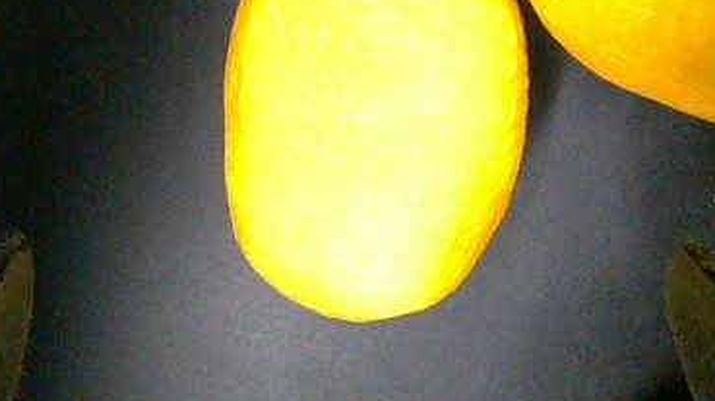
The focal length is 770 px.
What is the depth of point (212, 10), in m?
0.18
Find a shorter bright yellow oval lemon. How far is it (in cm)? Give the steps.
Pixel: (376, 62)
Edges: (225, 92), (526, 92)
Apparent size = 526 - 225 = 301 px
Physical size ≈ 5.1 cm
Depth = focal length · physical size / apparent size = 770 · 5.1 / 301 = 13.0 cm
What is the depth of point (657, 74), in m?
0.11
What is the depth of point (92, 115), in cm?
19.4
